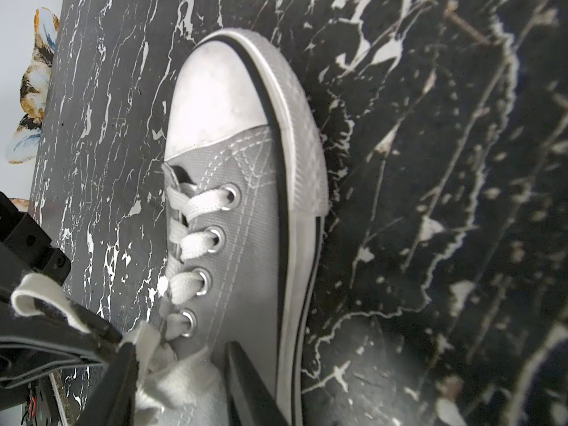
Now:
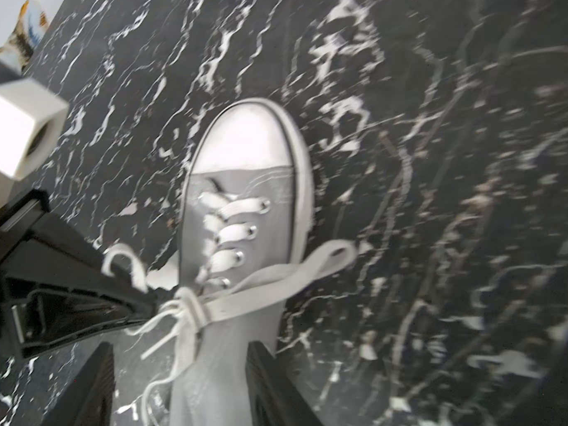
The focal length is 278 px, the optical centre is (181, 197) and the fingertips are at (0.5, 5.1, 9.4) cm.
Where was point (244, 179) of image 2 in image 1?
[205, 160]
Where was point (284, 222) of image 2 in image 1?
[266, 215]
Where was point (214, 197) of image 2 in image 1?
[175, 194]
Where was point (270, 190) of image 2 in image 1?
[238, 171]
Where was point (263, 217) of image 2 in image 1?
[231, 216]
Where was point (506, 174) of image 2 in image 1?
out of view
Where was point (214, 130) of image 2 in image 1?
[175, 96]
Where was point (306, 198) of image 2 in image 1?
[305, 167]
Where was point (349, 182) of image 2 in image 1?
[392, 117]
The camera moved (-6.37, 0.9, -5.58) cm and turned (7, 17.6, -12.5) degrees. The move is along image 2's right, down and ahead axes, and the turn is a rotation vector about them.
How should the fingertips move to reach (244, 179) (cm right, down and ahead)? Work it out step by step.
In image 1: (205, 160)
Lens distortion: small
Corrected for the turn = (205, 160) rotated by (-7, -17.6, 12.5) degrees = (123, 191)
Parallax in x = 123 - 244 = -121 px
Pixels from centre = 123 - 181 = -58 px
Depth = (focal length * move right - pixels from centre * move ahead) / parallax = (278 * (-6.37) - (-58) * (-5.58)) / (-121) = (-1770.86 - 323.64) / (-121) = -2094.5 / (-121) = 17.3 cm
Right of the camera = (x - centre x) * depth / focal length = (244 - 181) * 17.3 / 278 = 3.9 cm
Down from the camera = (y - centre y) * depth / focal length = (179 - 197) * 17.3 / 278 = -1.1 cm
Offset = (right, down, depth) - fingertips = (3.9, -1.1, 17.3) - (0.5, 5.1, 9.4) = (3.4, -6.2, 7.9) cm
If I closed now, would that point be between the fingertips? no
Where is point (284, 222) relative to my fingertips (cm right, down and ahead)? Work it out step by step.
In image 1: (266, 215)
Lens distortion: small
Corrected for the turn = (266, 215) rotated by (-7, -17.6, 12.5) degrees = (170, 257)
Parallax in x = 170 - 284 = -114 px
Pixels from centre = 170 - 181 = -11 px
Depth = (focal length * move right - pixels from centre * move ahead) / parallax = (278 * (-6.37) - (-11) * (-5.58)) / (-114) = (-1770.86 - 61.38) / (-114) = -1832.24 / (-114) = 16.1 cm
Right of the camera = (x - centre x) * depth / focal length = (284 - 181) * 16.1 / 278 = 6.0 cm
Down from the camera = (y - centre y) * depth / focal length = (222 - 197) * 16.1 / 278 = 1.4 cm
Offset = (right, down, depth) - fingertips = (6.0, 1.4, 16.1) - (0.5, 5.1, 9.4) = (5.5, -3.7, 6.7) cm
If I closed now, would that point be between the fingertips? no
